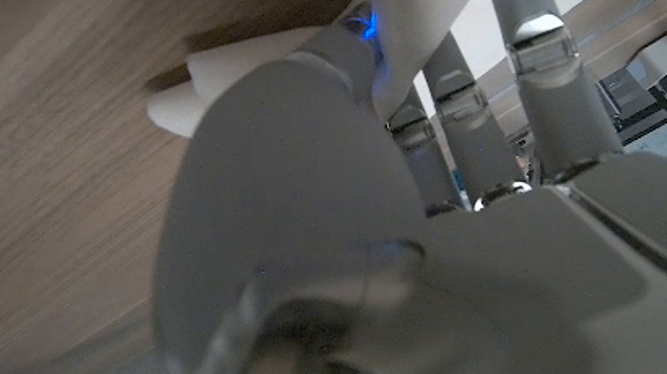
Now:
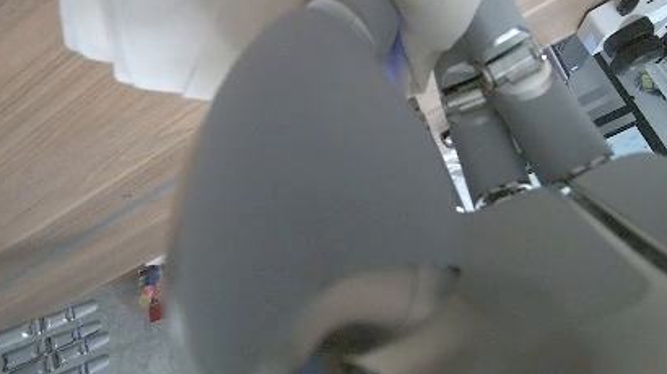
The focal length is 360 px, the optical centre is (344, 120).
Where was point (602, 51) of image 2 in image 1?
[658, 86]
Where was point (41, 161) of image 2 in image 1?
[107, 287]
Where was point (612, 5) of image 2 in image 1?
out of view
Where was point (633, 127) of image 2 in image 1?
out of view
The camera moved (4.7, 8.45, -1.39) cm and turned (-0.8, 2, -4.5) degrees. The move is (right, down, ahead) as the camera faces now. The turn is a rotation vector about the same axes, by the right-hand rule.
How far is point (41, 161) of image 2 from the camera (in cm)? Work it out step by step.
In image 1: (107, 287)
Lens distortion: small, but non-square pixels can throw off triangulation
Depth by eye ≈ 34.7 cm
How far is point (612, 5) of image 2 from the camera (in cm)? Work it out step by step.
In image 1: out of view, so can't triangulate
Depth by eye ≈ 55.0 cm
